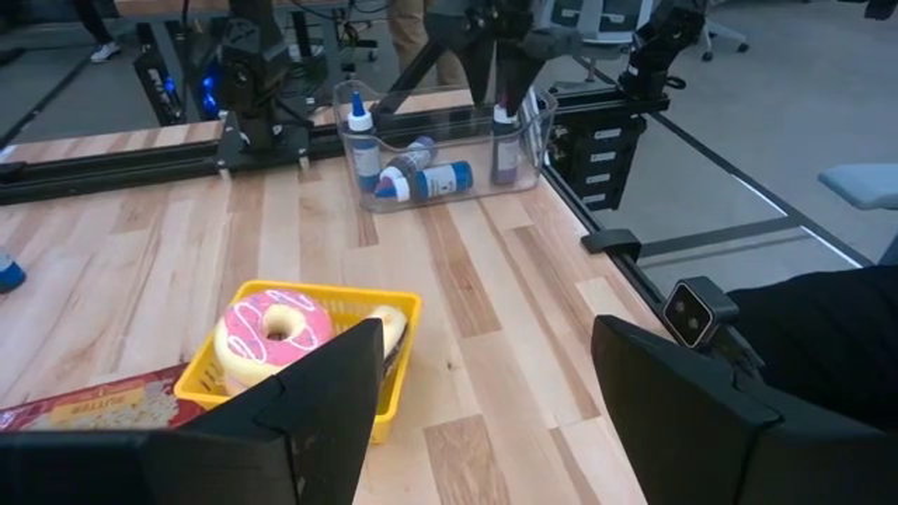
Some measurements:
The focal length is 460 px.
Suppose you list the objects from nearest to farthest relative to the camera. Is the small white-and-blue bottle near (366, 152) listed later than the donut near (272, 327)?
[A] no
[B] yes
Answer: B
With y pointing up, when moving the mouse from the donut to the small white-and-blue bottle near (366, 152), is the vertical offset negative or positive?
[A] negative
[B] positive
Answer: B
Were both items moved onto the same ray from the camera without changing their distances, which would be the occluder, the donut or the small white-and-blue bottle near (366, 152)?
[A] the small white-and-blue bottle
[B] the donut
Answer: B
